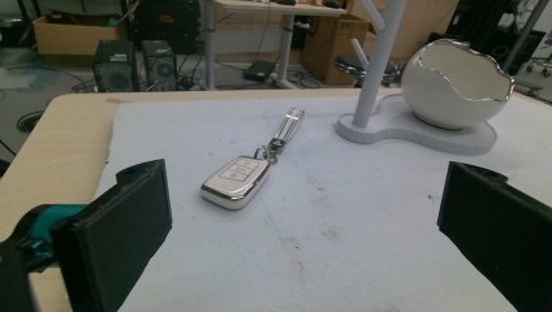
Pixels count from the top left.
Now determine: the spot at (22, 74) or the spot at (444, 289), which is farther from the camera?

The spot at (22, 74).

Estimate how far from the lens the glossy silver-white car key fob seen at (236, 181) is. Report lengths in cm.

Around 25.1 cm.

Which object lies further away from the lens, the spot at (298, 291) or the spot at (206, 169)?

The spot at (206, 169).

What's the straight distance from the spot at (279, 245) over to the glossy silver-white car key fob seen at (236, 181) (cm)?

Around 6.9 cm.

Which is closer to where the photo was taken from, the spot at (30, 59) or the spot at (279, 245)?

The spot at (279, 245).

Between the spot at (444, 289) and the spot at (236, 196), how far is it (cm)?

Around 17.0 cm.

